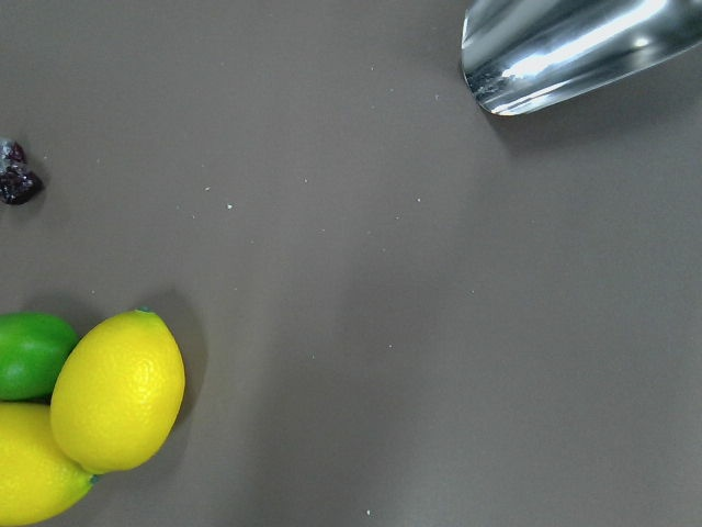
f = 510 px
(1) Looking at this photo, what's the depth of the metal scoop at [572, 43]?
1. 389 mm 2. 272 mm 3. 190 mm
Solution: 2
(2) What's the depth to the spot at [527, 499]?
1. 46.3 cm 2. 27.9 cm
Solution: 2
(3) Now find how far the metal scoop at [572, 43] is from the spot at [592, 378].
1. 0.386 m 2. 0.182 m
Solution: 2
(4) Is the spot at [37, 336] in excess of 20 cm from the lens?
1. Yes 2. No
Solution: 1
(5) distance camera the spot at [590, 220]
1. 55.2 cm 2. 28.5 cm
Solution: 2
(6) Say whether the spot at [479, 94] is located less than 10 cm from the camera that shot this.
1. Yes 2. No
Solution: 2
